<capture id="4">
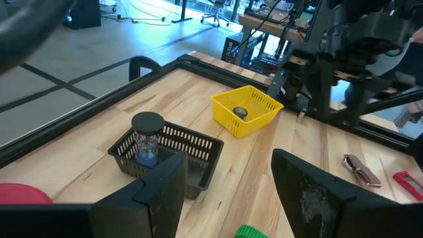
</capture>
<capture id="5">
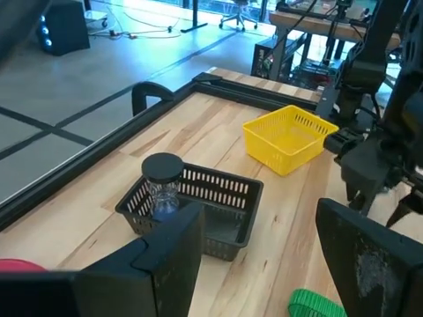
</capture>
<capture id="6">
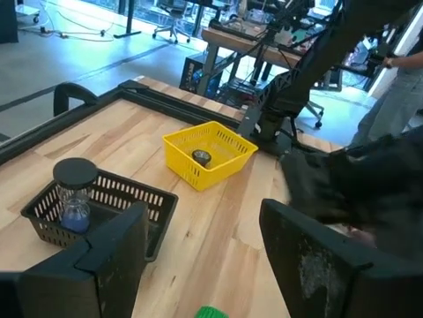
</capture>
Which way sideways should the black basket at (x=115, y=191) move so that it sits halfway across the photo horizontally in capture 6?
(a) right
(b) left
(a)

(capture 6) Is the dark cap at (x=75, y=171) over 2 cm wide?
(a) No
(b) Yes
(b)

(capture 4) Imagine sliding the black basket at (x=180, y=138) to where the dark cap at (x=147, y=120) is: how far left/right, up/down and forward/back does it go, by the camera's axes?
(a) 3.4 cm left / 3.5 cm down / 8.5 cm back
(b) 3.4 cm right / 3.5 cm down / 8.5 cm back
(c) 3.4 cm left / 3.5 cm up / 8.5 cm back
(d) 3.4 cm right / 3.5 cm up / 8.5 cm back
(c)

